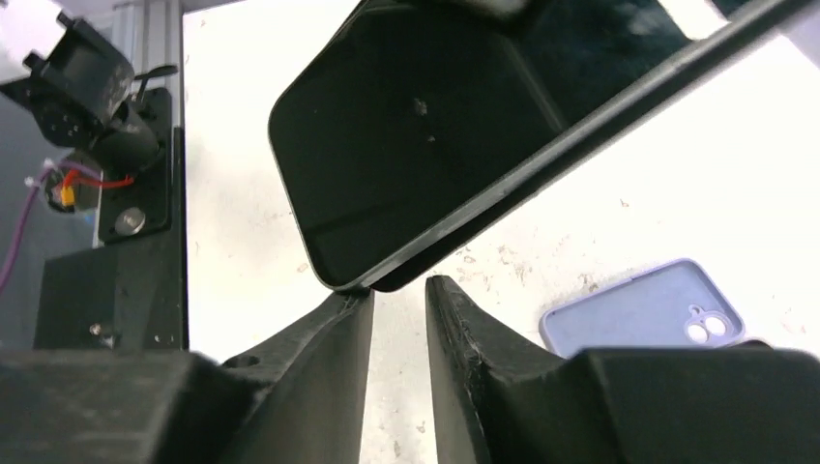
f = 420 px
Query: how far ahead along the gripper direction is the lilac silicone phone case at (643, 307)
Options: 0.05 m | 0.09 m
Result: 0.09 m
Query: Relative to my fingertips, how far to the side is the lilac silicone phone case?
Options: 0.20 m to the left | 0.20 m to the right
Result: 0.20 m to the right
